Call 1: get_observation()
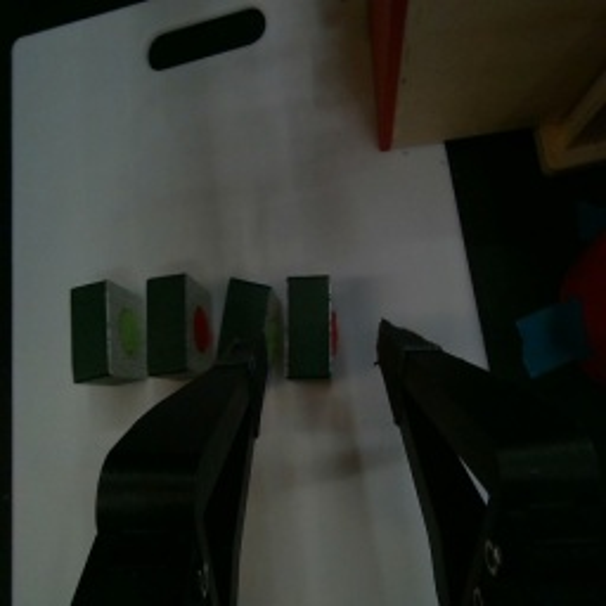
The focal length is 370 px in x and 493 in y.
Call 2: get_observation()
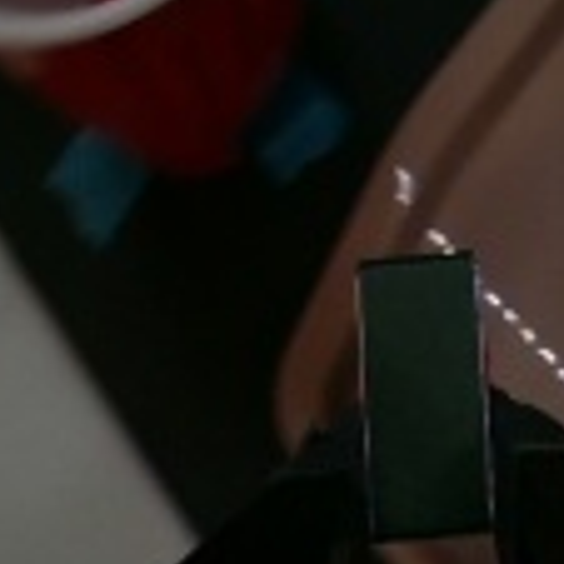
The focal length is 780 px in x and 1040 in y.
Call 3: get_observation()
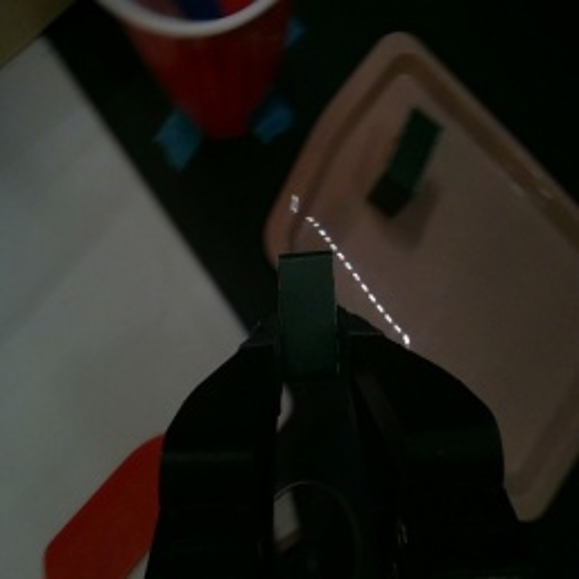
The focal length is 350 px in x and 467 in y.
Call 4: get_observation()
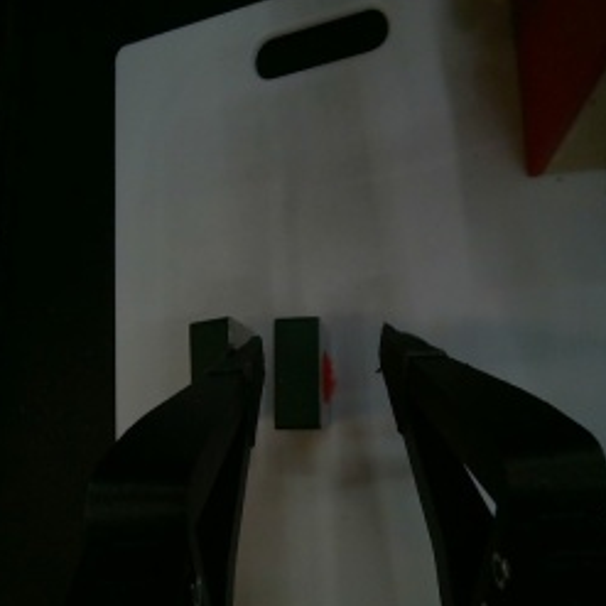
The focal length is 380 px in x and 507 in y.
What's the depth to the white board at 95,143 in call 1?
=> approx. 23.9 centimetres
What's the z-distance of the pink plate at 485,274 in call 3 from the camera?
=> approx. 24.9 centimetres
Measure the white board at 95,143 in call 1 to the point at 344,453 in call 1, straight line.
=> approx. 21.3 centimetres
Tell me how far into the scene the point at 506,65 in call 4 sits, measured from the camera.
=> approx. 20.4 centimetres
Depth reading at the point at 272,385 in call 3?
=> approx. 10.2 centimetres
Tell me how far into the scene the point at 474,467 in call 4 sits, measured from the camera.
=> approx. 8.2 centimetres
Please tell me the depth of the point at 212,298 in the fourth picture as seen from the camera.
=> approx. 21.8 centimetres
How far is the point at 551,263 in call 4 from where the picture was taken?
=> approx. 18.7 centimetres
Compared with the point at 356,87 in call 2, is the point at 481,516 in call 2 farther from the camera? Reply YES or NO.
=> NO
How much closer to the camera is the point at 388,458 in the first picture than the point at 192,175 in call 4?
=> 4.0 centimetres
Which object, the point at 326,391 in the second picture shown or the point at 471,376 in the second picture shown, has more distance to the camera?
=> the point at 326,391 in the second picture shown
